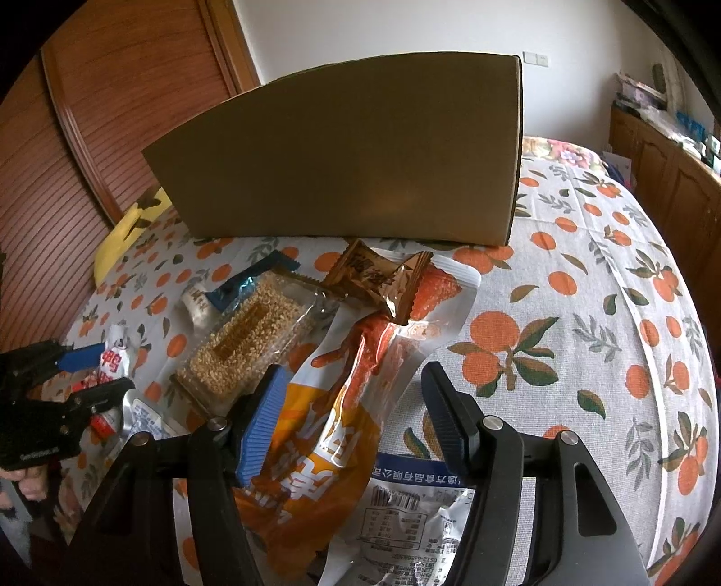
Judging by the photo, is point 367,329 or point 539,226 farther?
point 539,226

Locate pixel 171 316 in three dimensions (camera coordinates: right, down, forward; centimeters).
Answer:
(-15.0, 1.5, 19.3)

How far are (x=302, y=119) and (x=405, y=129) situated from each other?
59mm

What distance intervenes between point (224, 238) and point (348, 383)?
211 mm

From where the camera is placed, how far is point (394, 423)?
0.366ft

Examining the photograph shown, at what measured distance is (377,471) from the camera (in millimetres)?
98

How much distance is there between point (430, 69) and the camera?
9.3cm

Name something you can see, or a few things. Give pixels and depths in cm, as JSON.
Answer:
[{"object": "upright cardboard box", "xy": [352, 153], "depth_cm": 14.5}, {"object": "orange snack bag", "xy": [316, 433], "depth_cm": 10.0}]

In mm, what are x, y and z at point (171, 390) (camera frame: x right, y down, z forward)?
(-118, 60, 145)

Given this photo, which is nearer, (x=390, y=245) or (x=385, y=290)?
(x=385, y=290)

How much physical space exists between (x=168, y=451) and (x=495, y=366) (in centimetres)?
13.7

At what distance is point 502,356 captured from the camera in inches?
4.68

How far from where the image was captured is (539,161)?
0.784 ft

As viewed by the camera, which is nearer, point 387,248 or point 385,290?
point 385,290

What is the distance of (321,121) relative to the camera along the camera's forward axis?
13.1 cm

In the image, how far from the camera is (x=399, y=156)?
13.8cm

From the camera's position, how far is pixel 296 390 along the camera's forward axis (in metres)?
0.120

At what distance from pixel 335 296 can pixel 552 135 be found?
6.773 feet
